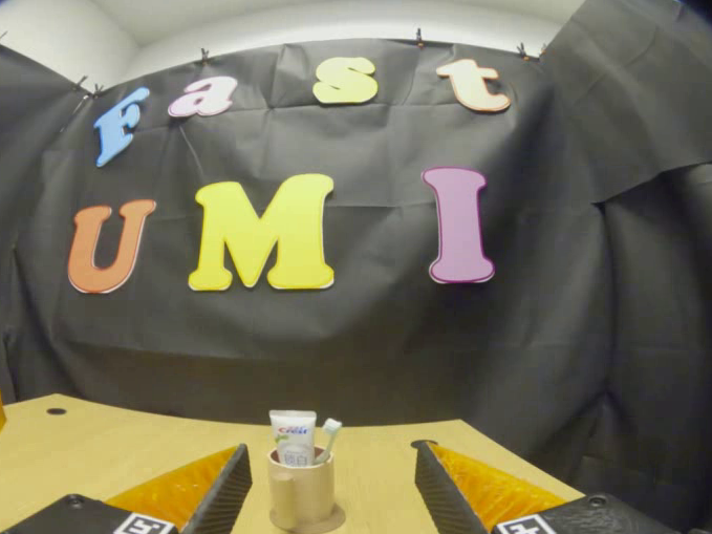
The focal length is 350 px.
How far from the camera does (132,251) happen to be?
0.784 metres

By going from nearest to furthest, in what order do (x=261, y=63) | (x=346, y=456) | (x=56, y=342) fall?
(x=346, y=456)
(x=56, y=342)
(x=261, y=63)

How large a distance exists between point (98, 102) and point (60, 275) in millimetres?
901

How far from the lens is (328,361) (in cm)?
71.3

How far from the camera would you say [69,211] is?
82.8 cm

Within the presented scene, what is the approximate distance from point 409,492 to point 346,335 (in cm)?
40.9

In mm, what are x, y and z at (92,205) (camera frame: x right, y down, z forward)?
(-848, -261, 832)

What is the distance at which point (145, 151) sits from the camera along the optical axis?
86.9 cm

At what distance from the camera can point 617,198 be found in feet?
2.269

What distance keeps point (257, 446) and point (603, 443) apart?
89.9 cm

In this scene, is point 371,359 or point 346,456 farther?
point 371,359

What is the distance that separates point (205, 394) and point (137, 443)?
23.8 centimetres

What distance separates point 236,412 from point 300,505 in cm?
47.4

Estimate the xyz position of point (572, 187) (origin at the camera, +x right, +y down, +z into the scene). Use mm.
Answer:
(617, -277, 796)

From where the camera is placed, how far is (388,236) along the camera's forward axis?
0.757m

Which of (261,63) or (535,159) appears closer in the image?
(535,159)

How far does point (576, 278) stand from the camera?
29.27 inches

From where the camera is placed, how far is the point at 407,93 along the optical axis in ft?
2.940

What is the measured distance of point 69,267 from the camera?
0.773m

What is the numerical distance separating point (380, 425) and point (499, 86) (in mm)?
1186

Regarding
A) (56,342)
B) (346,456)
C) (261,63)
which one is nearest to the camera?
(346,456)

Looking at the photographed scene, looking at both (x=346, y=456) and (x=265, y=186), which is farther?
(x=265, y=186)

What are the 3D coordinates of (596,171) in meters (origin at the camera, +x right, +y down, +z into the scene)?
(0.698, -0.339, 0.759)
